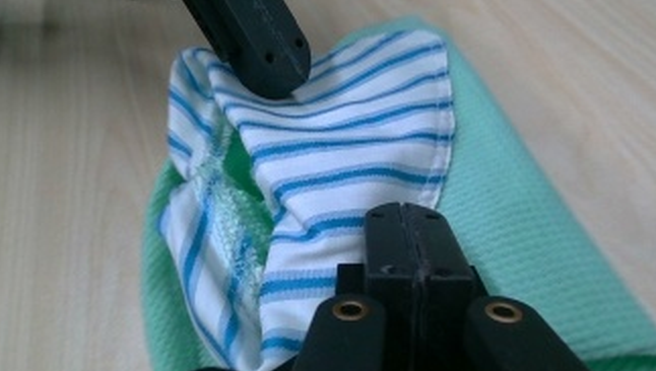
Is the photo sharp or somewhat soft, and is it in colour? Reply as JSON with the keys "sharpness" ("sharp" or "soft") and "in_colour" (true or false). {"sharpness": "soft", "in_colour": true}
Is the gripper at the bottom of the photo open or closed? The gripper is closed, with its two fingers together.
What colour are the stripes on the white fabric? Blue
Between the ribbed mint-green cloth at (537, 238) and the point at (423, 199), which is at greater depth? the point at (423, 199)
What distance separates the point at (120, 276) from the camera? 16.7 cm
